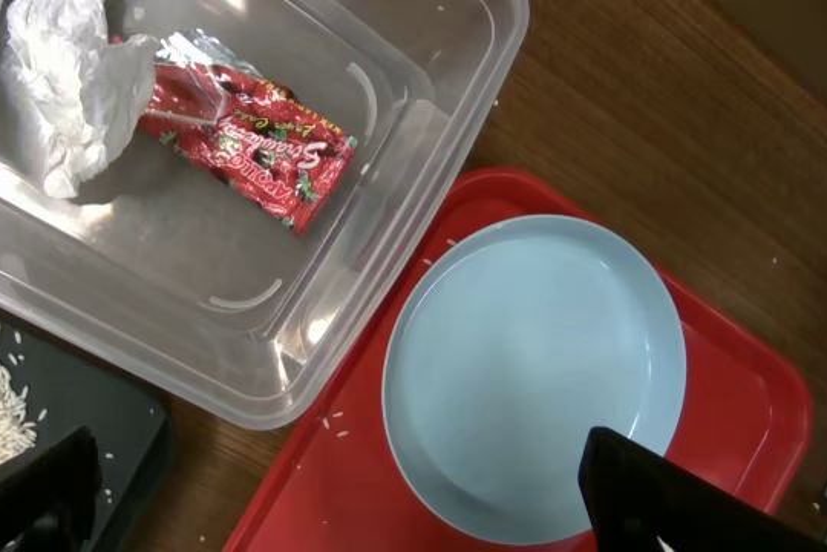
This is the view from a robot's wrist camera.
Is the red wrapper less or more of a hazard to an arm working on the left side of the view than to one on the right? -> more
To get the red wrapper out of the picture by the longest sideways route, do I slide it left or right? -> right
